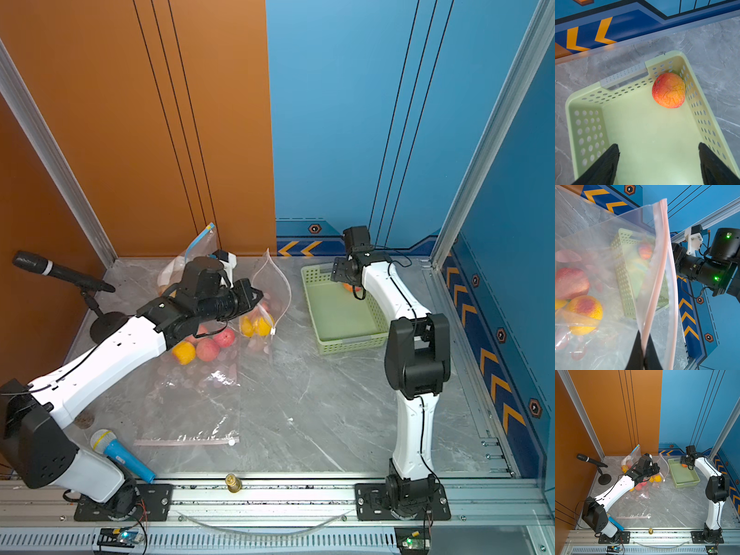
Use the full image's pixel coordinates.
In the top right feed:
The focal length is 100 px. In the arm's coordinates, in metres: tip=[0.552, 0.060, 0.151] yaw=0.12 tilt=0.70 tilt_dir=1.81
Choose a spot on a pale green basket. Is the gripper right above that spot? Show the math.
Pale green basket: at (585, 128)
Spot straight below the gripper: (665, 130)
Offset right in the picture: about -0.140 m
Offset up in the picture: about 0.008 m
Picture right, in the arm's axes = (cos(yaw), sin(yaw)) = (cos(0.12), sin(0.12)) = (0.993, 0.120)
Picture up, in the arm's axes = (-sin(yaw), cos(yaw)) = (-0.120, 0.993)
Move = offset right * picture right + offset up * picture up = -0.140 * (0.993, 0.120) + 0.008 * (-0.120, 0.993) = (-0.140, -0.009) m
Goal = tip + move = (0.552, 0.060) + (-0.140, -0.009) = (0.412, 0.051) m
Distance to move = sqrt((-0.140)^2 + (-0.009)^2) = 0.140 m
Lined up (within 0.02 m)? 0.140 >= 0.02, so no
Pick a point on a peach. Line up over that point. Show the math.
Peach: at (668, 90)
Spot straight below the gripper: (665, 130)
Offset right in the picture: about 0.009 m
Offset up in the picture: about 0.069 m
Picture right, in the arm's axes = (cos(yaw), sin(yaw)) = (cos(0.12), sin(0.12)) = (0.993, 0.120)
Picture up, in the arm's axes = (-sin(yaw), cos(yaw)) = (-0.120, 0.993)
Move = offset right * picture right + offset up * picture up = 0.009 * (0.993, 0.120) + 0.069 * (-0.120, 0.993) = (0.001, 0.070) m
Goal = tip + move = (0.552, 0.060) + (0.001, 0.070) = (0.553, 0.130) m
Distance to move = sqrt(0.001^2 + 0.070^2) = 0.070 m
Lined up to begin with (within 0.02 m)? 0.070 >= 0.02, so no
